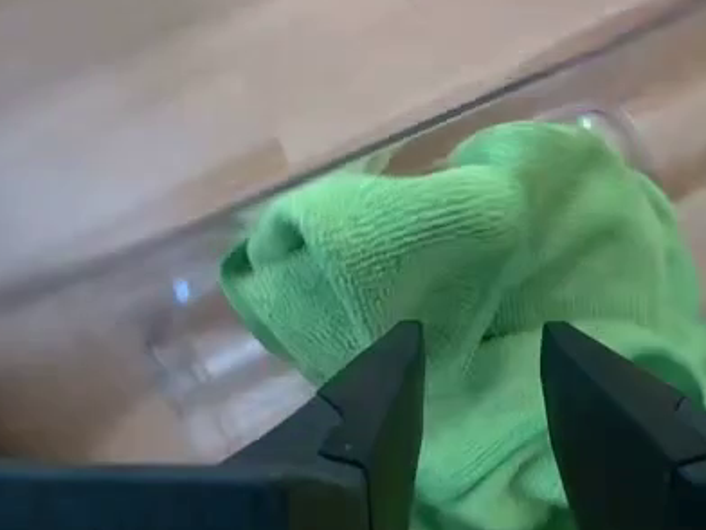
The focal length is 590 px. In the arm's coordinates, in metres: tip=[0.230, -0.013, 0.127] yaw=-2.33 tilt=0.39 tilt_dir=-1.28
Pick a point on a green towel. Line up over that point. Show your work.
Green towel: at (476, 273)
Spot straight below the gripper: (434, 315)
Error right in the image ≈ 0.010 m
Error up in the image ≈ 0.012 m
Image right, in the arm's axes = (cos(yaw), sin(yaw)) = (cos(-2.33), sin(-2.33)) = (-0.688, -0.725)
Image up, in the arm's axes = (-sin(yaw), cos(yaw)) = (0.725, -0.688)
Move = error right × image right + error up × image up = 0.010 × (-0.688, -0.725) + 0.012 × (0.725, -0.688) = (0.002, -0.016) m
Goal = tip + move = (0.230, -0.013) + (0.002, -0.016) = (0.232, -0.029) m
Distance to move = √(0.002² + (-0.016)²) = 0.016 m
Lined up before moving (within 0.02 m)? 0.016 < 0.02, so yes
